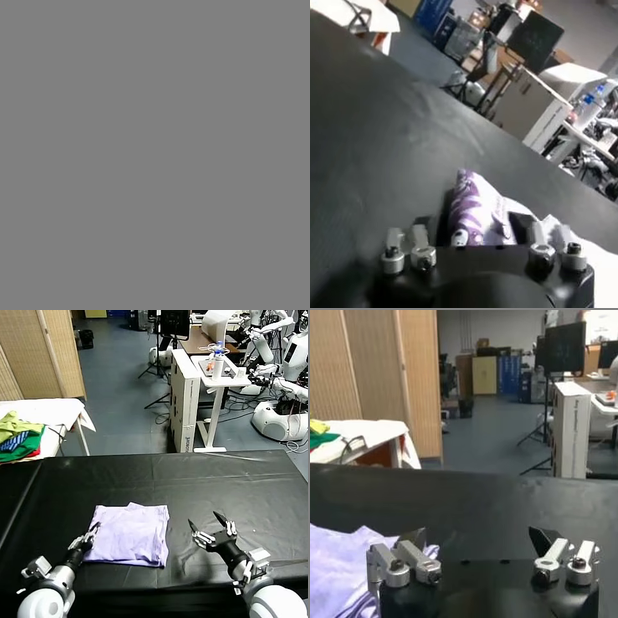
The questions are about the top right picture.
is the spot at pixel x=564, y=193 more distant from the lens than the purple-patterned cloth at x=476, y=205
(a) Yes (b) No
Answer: a
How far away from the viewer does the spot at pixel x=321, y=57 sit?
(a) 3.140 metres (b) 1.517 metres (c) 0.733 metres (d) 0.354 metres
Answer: d
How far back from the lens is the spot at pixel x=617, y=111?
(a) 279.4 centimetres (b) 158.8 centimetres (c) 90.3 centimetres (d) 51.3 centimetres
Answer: a
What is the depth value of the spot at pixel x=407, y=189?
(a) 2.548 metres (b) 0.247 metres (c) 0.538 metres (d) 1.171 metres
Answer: b
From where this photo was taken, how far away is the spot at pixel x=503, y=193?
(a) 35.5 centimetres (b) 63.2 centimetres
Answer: a
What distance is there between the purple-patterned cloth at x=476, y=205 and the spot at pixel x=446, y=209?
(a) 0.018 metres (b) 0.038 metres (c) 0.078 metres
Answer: b
